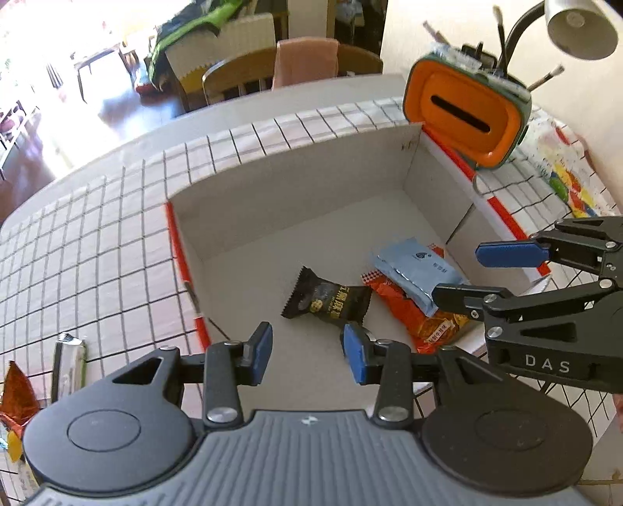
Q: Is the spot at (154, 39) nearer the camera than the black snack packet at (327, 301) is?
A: No
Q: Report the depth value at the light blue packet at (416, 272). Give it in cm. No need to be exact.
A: 25 centimetres
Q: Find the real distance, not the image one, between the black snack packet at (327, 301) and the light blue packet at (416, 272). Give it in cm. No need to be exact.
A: 9 centimetres
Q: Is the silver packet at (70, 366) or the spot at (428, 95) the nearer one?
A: The silver packet at (70, 366)
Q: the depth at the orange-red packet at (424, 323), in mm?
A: 241 millimetres
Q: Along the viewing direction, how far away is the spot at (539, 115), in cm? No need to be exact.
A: 44 centimetres
